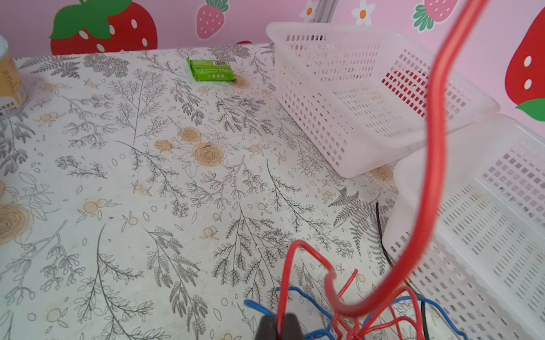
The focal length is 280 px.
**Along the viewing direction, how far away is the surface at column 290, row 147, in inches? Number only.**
16.3

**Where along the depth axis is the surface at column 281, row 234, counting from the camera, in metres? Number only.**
0.312

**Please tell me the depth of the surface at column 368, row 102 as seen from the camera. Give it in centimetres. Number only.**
55.8

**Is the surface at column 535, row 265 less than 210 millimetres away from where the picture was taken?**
No

